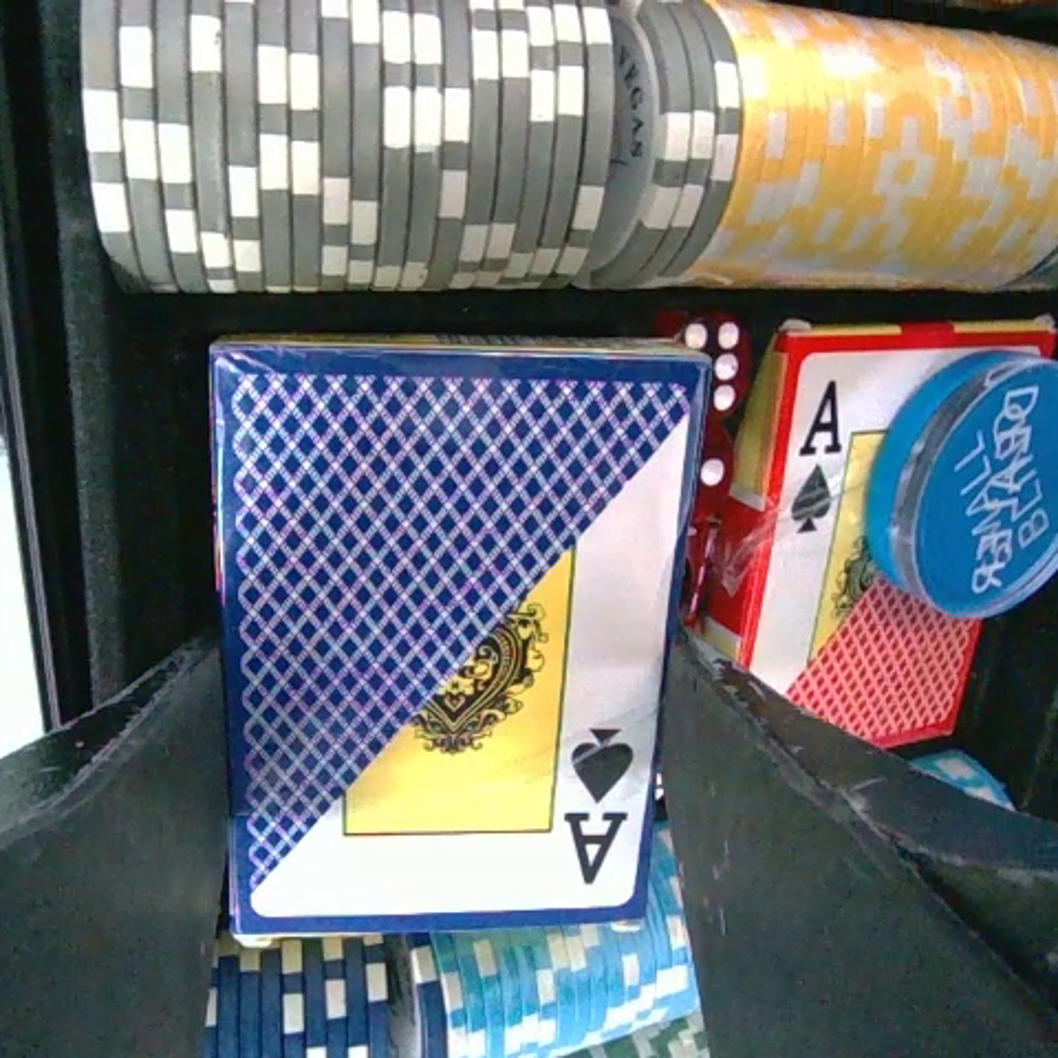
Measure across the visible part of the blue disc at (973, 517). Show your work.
Physical size ≈ 4.9 cm
Opposite edges: (942, 611), (1028, 354)
Size in the image = sqrt((1028 - 942)^2 + (611 - 354)^2) = 271 px
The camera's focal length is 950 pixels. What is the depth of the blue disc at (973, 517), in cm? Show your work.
Distance = focal length * physical size / size in the image = 950 * 4.9 / 271 = 17.2 cm
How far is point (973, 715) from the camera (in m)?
0.213
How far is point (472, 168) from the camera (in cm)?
11.0
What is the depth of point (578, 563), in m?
0.129
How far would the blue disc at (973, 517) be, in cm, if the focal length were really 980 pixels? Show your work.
Distance = focal length * physical size / size in the image = 980 * 4.9 / 271 = 17.7 cm
